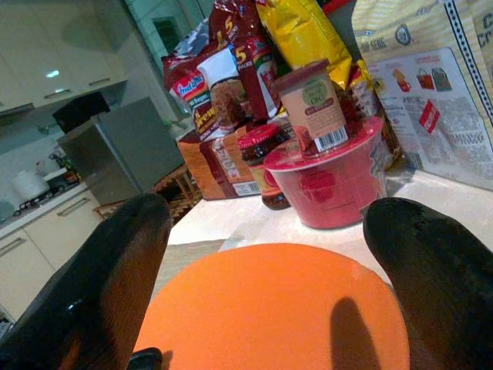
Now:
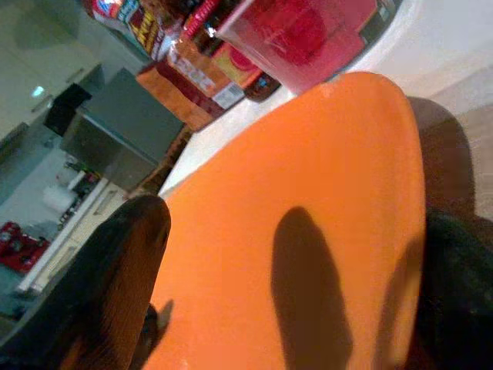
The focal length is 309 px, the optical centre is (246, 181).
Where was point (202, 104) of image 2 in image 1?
[222, 184]
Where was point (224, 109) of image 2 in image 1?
[238, 196]
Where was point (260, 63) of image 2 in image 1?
[288, 198]
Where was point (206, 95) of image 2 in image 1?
[229, 180]
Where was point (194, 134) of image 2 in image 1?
[203, 201]
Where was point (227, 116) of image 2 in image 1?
[239, 203]
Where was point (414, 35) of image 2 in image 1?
hidden
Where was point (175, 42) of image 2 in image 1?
[223, 136]
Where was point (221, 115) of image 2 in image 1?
[233, 198]
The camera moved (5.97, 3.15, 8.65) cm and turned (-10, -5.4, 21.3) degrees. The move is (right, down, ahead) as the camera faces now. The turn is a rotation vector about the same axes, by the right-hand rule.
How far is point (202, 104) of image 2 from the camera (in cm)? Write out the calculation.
In image 1: (222, 184)
Lens distortion: small
Corrected for the turn = (222, 184) rotated by (10, 5.4, -21.3) degrees = (243, 134)
Disparity in x = 243 - 202 = 41 px
Pixels from centre = 243 - 246 = -3 px
Depth = (focal length · move right - pixels from centre · move ahead) / disparity = (309 · 5.97 - (-3) · 8.65) / 41 = (1844.73 - (-25.95)) / 41 = 1870.68 / 41 = 45.6 cm
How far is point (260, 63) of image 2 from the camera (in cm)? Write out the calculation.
In image 1: (288, 198)
Lens distortion: small
Corrected for the turn = (288, 198) rotated by (10, 5.4, -21.3) degrees = (311, 122)
Disparity in y = 122 - 63 = 59 px
Pixels from centre = 122 - 181 = -59 px
Depth = (focal length · move down - pixels from centre · move ahead) / disparity = (309 · 3.15 - (-59) · 8.65) / 59 = (973.35 - (-510.35)) / 59 = 1483.7 / 59 = 25.1 cm
